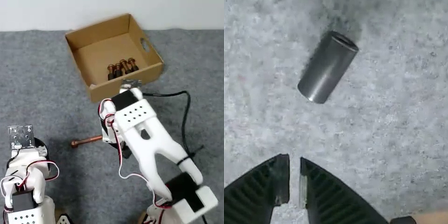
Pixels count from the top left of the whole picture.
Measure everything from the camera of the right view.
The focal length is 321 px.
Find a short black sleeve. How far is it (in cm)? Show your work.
Pixel: (326, 66)
Endpoints: (306, 97), (345, 36)
Apparent size = sqrt((345 - 306)**2 + (97 - 36)**2) = 72 px
Physical size ~ 3.7 cm
Depth = focal length * physical size / apparent size = 321 * 3.7 / 72 = 16.5 cm
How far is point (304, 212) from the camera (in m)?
0.229
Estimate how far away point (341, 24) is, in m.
0.165
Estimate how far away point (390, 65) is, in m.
0.177
